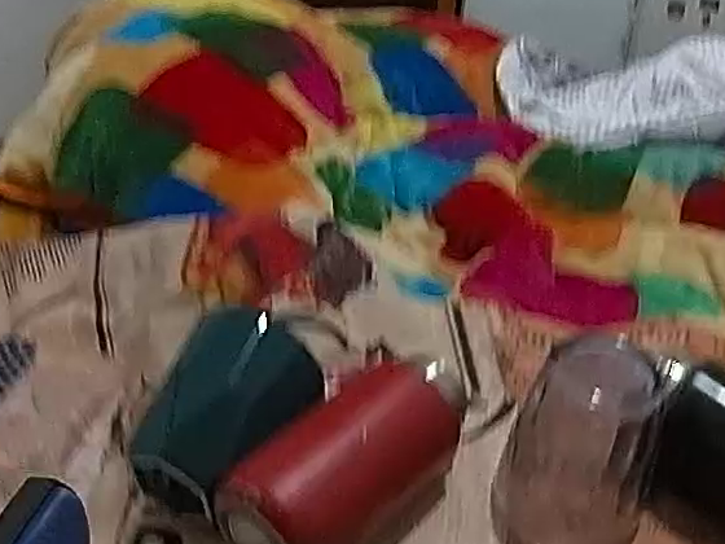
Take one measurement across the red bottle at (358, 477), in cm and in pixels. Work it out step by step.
Physical size ≈ 6.1 cm
Edge pixels: (304, 414), (396, 521)
Size in the image = sqrt((396 - 304)^2 + (521 - 414)^2) = 141 px
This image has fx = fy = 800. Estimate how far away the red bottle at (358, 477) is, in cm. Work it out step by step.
Depth = focal length * physical size / size in the image = 800 * 6.1 / 141 = 34.6 cm
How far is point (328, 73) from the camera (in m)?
0.939
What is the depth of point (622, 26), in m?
2.107
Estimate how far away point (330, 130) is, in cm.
86.4
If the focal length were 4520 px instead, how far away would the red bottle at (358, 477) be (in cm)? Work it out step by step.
Depth = focal length * physical size / size in the image = 4520 * 6.1 / 141 = 195.5 cm
